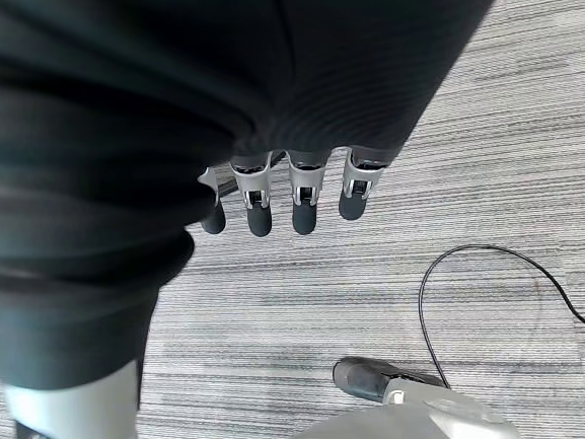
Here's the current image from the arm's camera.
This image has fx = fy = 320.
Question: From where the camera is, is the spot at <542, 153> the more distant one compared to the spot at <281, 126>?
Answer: Yes.

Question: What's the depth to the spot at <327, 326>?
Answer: 63.7 centimeters.

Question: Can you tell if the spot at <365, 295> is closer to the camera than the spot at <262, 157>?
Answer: No.

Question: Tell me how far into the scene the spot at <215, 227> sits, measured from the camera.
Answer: 20.6 centimeters.

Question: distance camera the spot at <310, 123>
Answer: 8.0 centimeters.

